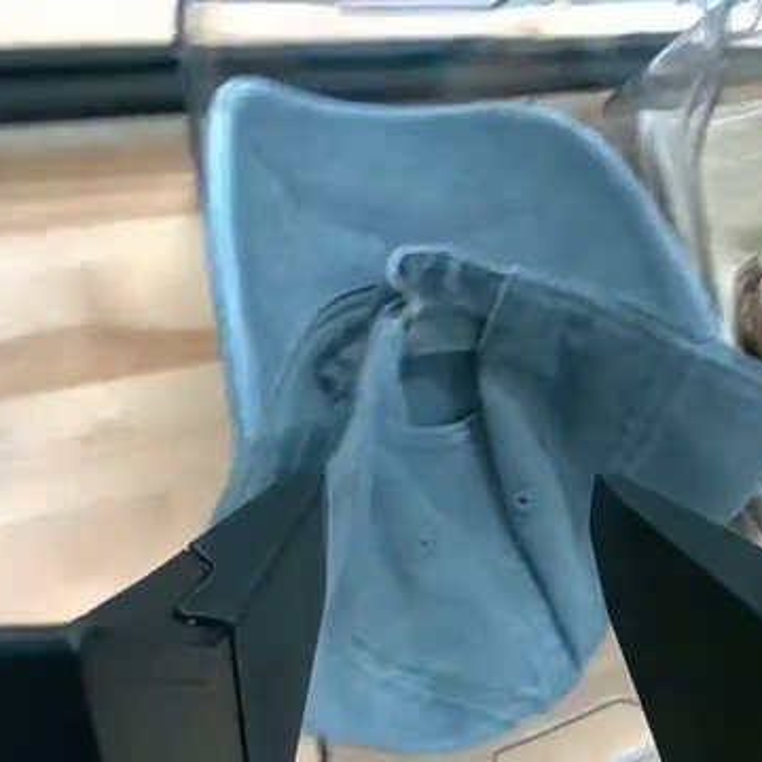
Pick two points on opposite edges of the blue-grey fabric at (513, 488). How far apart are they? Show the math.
Real size ≈ 21.9 cm
Edge pixels: (497, 106), (523, 717)
Size in the image = sqrt((523 - 497)^2 + (717 - 106)^2) = 612 px
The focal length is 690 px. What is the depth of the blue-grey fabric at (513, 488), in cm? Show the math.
Depth = focal length * real size / size in the image = 690 * 21.9 / 612 = 24.7 cm
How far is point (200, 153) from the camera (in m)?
0.27
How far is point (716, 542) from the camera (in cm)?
7.9
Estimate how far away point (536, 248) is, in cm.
25.2
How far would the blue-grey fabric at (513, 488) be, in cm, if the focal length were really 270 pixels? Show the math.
Depth = focal length * real size / size in the image = 270 * 21.9 / 612 = 9.7 cm
